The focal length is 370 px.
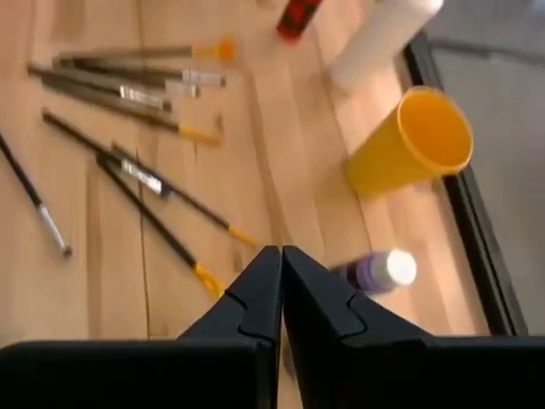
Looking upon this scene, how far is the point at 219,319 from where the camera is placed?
6.4 centimetres

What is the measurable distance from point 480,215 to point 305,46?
293 millimetres

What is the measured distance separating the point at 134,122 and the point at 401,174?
0.259 meters

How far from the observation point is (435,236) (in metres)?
0.433

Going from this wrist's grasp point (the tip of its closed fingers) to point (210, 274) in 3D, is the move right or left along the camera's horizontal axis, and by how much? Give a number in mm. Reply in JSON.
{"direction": "left", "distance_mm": 60}

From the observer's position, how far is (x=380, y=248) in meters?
0.401

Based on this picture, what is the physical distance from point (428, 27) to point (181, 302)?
2.192 metres

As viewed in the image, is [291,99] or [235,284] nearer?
[235,284]

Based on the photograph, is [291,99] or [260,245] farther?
[291,99]

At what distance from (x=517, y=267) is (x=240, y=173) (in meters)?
1.728

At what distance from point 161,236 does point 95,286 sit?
66 mm

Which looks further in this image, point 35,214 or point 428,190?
point 428,190

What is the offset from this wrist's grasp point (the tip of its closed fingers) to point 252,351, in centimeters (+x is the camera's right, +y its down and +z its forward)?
(-0.7, -0.4, -7.5)

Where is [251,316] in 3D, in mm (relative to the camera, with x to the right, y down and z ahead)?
(-4, 20, 65)

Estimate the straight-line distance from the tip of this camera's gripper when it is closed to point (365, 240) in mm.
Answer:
302

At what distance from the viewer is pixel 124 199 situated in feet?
1.046

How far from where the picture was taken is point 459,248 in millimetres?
439

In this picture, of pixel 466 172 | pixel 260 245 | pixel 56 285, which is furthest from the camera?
pixel 466 172

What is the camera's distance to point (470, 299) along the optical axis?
42.1 centimetres

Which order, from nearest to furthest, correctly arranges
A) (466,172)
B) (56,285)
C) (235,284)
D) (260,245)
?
1. (235,284)
2. (56,285)
3. (260,245)
4. (466,172)

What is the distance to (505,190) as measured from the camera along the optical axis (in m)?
1.795

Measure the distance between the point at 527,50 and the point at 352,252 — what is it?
100.52 inches

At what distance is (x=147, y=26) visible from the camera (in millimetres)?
385

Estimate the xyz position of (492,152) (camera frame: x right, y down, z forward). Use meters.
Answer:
(1.073, -0.253, 1.849)

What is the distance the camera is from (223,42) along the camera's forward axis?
411 millimetres

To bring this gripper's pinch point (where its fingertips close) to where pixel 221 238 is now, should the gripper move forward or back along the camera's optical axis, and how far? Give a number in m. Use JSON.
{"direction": "forward", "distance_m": 0.231}

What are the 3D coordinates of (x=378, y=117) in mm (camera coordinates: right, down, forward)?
(131, -108, 462)
